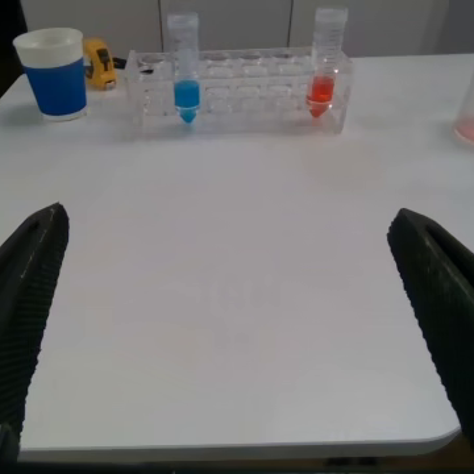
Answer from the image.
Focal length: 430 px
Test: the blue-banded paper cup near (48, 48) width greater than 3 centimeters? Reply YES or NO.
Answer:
YES
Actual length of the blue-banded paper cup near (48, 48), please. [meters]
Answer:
0.105 meters
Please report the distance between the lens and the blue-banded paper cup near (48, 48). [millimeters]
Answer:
460 millimeters
